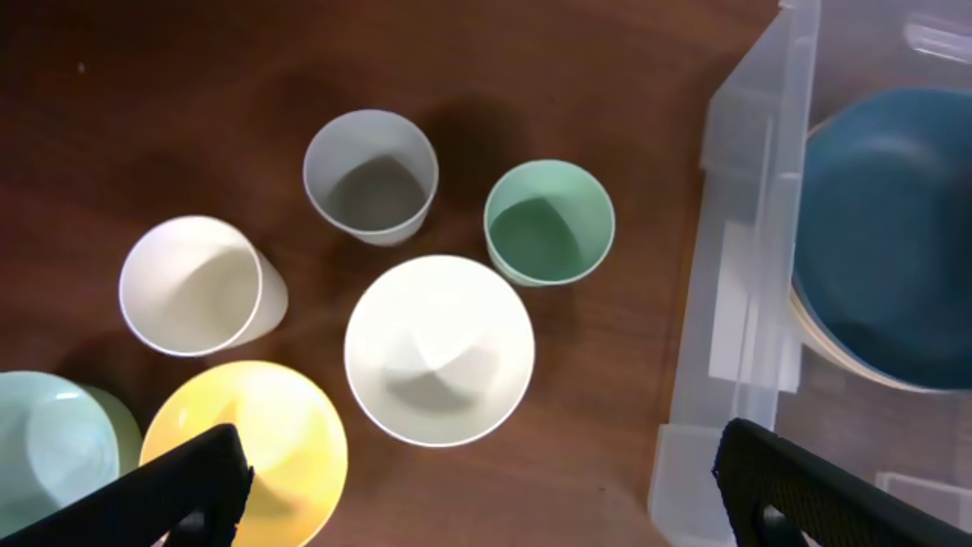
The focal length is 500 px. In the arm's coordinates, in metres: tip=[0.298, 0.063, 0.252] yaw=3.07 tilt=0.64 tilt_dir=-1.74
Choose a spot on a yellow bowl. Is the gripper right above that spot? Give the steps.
Yellow bowl: at (254, 395)
Where the gripper would land: (457, 389)
Error right in the image ≈ -0.139 m
Error up in the image ≈ -0.005 m
Image right, in the arm's axes = (cos(yaw), sin(yaw)) = (cos(3.07), sin(3.07)) = (-0.997, 0.072)
Image up, in the arm's axes = (-sin(yaw), cos(yaw)) = (-0.072, -0.997)
Move = error right × image right + error up × image up = -0.139 × (-0.997, 0.072) + (-0.005) × (-0.072, -0.997) = (0.139, -0.005) m
Target = tip + move = (0.298, 0.063) + (0.139, -0.005) = (0.437, 0.058) m
Distance to move = √(0.139² + (-0.005)²) = 0.139 m
Lined up (within 0.02 m)? 0.139 ≥ 0.02, so no
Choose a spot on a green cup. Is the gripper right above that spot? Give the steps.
Green cup: at (549, 215)
Where the gripper would land: (457, 389)
Error right in the image ≈ 0.065 m
Error up in the image ≈ 0.127 m
Image right, in the arm's axes = (cos(yaw), sin(yaw)) = (cos(3.07), sin(3.07)) = (-0.997, 0.072)
Image up, in the arm's axes = (-sin(yaw), cos(yaw)) = (-0.072, -0.997)
Move = error right × image right + error up × image up = 0.065 × (-0.997, 0.072) + 0.127 × (-0.072, -0.997) = (-0.074, -0.122) m
Target = tip + move = (0.298, 0.063) + (-0.074, -0.122) = (0.224, -0.059) m
Distance to move = √((-0.074)² + (-0.122)²) = 0.143 m
Lined up (within 0.02 m)? 0.143 ≥ 0.02, so no
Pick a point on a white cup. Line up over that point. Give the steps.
White cup: at (201, 286)
Where the gripper would land: (457, 389)
Error right in the image ≈ -0.178 m
Error up in the image ≈ 0.068 m
Image right, in the arm's axes = (cos(yaw), sin(yaw)) = (cos(3.07), sin(3.07)) = (-0.997, 0.072)
Image up, in the arm's axes = (-sin(yaw), cos(yaw)) = (-0.072, -0.997)
Move = error right × image right + error up × image up = -0.178 × (-0.997, 0.072) + 0.068 × (-0.072, -0.997) = (0.173, -0.081) m
Target = tip + move = (0.298, 0.063) + (0.173, -0.081) = (0.471, -0.018) m
Distance to move = √(0.173² + (-0.081)²) = 0.191 m
Already lined up (within 0.02 m)? 0.191 ≥ 0.02, so no
